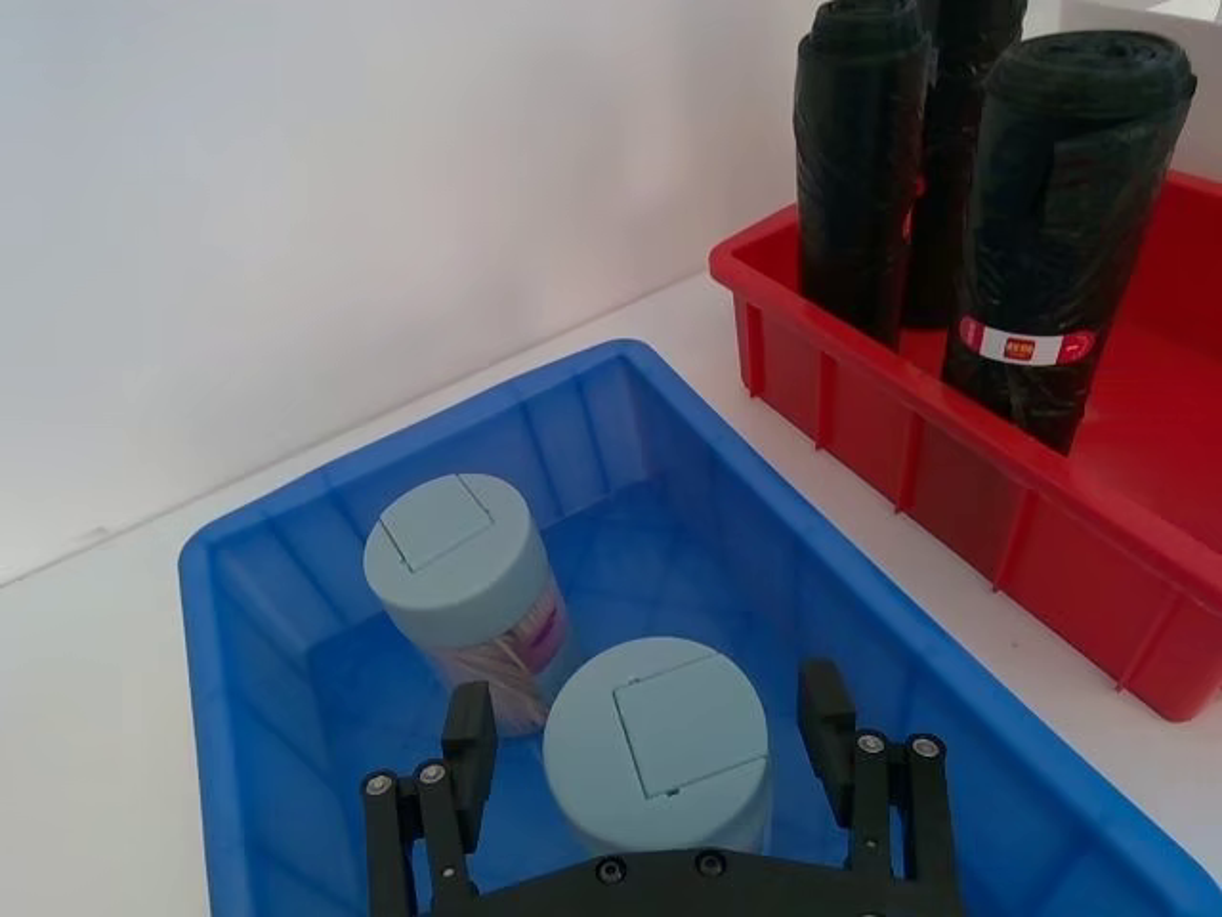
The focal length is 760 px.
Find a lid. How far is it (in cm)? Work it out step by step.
Pixel: (455, 558)
Endpoints: (380, 600), (533, 523)
Size in pixels = sqrt((533 - 380)^2 + (600 - 523)^2) = 171 px
Physical size ≈ 4.5 cm
Distance from the camera = focal length * physical size / size in pixels = 760 * 4.5 / 171 = 20.0 cm
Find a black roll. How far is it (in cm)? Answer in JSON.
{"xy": [1083, 106], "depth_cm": 16.4}
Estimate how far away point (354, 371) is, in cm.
36.3
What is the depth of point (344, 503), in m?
0.257
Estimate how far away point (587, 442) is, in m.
0.296
